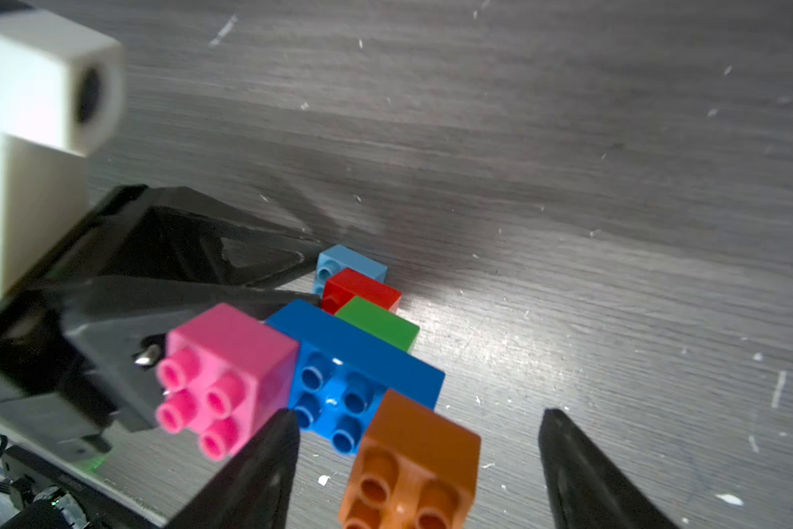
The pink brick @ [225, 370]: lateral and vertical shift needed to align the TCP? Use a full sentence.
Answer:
For the TCP to aim directly at the pink brick @ [225, 370], the required in-plane correction is 5.8 centimetres left and 1.5 centimetres up.
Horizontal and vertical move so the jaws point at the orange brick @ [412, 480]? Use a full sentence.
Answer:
Relative to where the gripper currently aims, the orange brick @ [412, 480] lies 0.5 centimetres left and 0.1 centimetres down.
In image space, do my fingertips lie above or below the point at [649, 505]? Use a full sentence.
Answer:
In the photo, the fingertips are above the point at [649, 505].
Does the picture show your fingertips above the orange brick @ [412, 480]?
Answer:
Yes.
